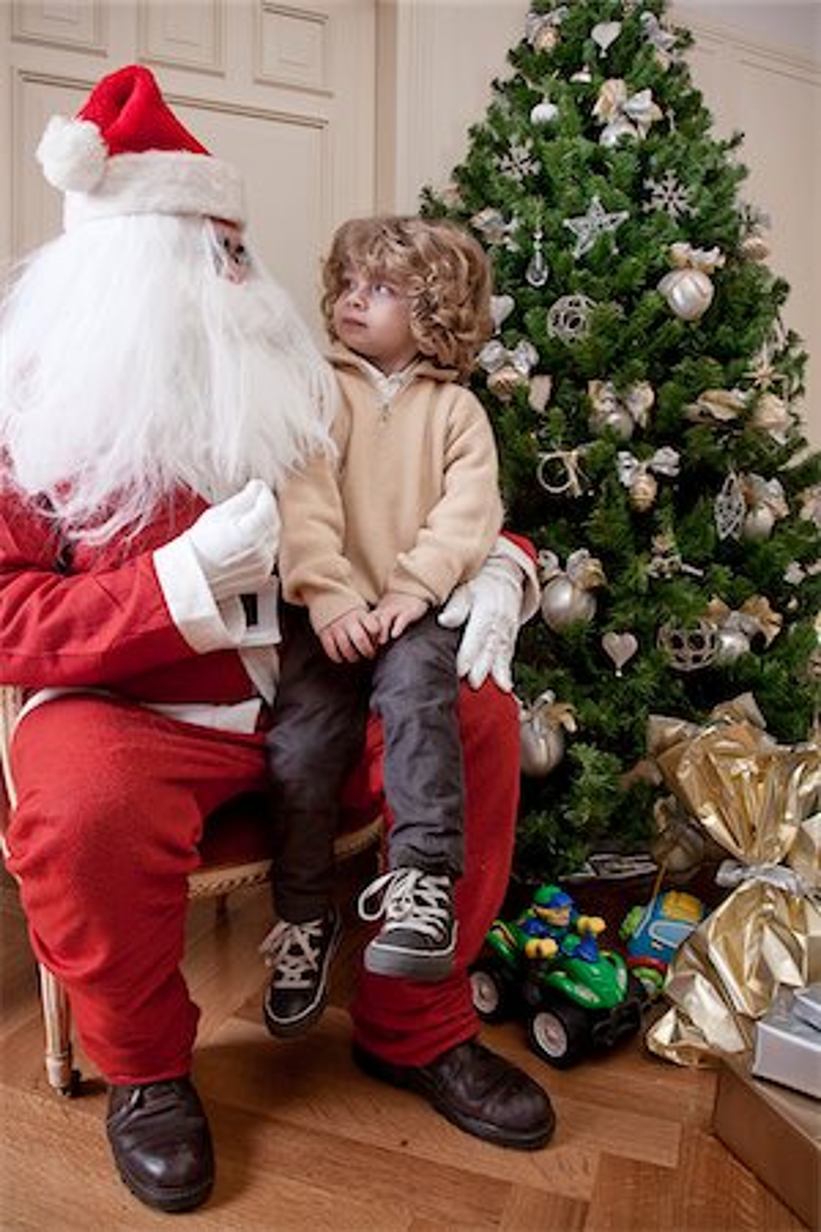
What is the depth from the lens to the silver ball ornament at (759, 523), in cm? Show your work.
Opposite edges: (759, 504), (759, 538)
Physical span across the view ≈ 5.8 cm
Span in pixels = 538 − 504 = 34 px
Focal length ≈ 1040 px
Distance from the camera = focal length × physical span / span in pixels = 1040 × 5.8 / 34 = 177.4 cm
